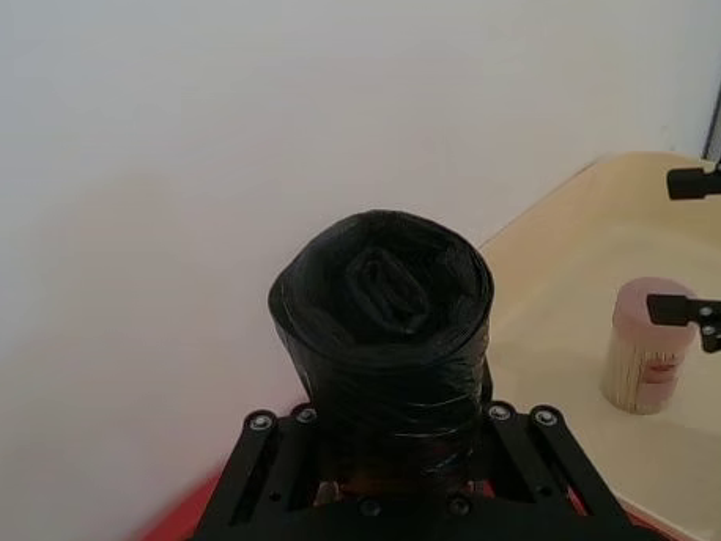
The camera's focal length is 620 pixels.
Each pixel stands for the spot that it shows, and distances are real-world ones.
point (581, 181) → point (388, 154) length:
11 inches.
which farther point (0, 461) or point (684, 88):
Point (684, 88).
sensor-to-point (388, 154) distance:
13 inches.
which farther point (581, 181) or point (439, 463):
Point (581, 181).
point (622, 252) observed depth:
23 inches.
